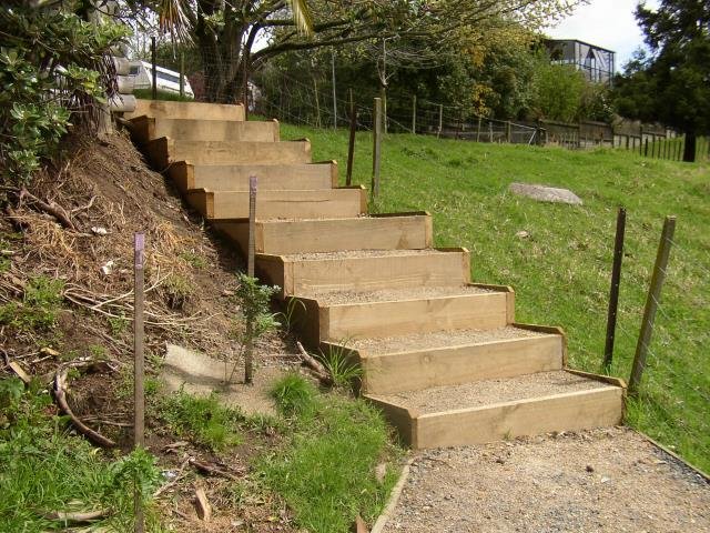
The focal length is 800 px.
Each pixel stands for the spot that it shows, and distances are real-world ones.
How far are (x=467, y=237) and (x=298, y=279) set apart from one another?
3414mm

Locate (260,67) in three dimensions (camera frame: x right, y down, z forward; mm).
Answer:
(-1479, -3104, 12398)

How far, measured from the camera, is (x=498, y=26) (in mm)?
18938

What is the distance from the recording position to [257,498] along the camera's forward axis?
3.72 metres

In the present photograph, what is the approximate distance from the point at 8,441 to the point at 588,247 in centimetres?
774

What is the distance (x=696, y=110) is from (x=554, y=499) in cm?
3159

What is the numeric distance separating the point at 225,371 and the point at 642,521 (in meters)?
2.46

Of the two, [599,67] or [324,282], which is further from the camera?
[599,67]

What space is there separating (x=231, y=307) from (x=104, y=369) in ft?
4.88

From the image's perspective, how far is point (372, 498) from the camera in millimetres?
4016

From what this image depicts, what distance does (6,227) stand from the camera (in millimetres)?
4934

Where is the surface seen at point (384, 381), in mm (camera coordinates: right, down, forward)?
(186, 725, 5020)

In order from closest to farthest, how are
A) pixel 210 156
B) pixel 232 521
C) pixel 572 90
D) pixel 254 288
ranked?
1. pixel 232 521
2. pixel 254 288
3. pixel 210 156
4. pixel 572 90

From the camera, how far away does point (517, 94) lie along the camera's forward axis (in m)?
28.0

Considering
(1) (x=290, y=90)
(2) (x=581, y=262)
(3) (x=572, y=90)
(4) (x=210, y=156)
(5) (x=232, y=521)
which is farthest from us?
(3) (x=572, y=90)

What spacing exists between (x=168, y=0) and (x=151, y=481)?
3.69 metres

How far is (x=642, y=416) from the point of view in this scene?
18.2ft

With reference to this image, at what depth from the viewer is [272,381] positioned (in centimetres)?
478

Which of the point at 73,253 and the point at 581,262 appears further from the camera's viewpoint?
the point at 581,262

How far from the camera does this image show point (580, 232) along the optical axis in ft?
34.0

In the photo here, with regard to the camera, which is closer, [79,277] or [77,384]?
[77,384]

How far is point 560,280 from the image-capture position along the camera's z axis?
8328 millimetres

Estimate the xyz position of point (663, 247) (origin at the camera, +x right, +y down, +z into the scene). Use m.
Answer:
(2.17, -0.14, 5.60)
